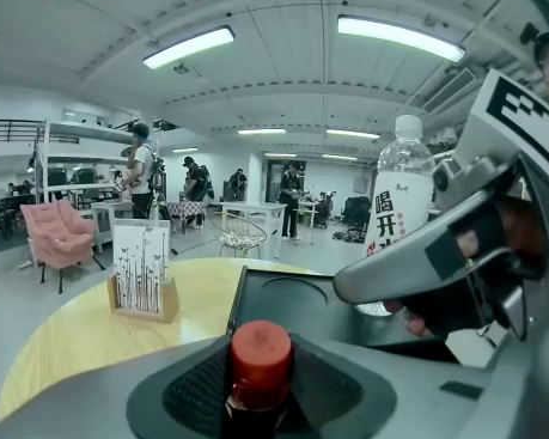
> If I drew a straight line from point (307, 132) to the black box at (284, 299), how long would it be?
16.9 ft
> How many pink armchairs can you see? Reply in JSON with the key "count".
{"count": 1}
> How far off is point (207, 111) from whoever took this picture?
12.9 ft
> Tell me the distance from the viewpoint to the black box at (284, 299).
0.7 ft
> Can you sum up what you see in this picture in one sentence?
A gripper reaches over a round wooden table with a black tray on it, in a large white room where several people stand among desks and chairs.
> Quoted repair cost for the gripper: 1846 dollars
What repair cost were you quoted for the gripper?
1846 dollars
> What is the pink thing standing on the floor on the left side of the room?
An armchair
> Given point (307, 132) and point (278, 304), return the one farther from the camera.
point (307, 132)
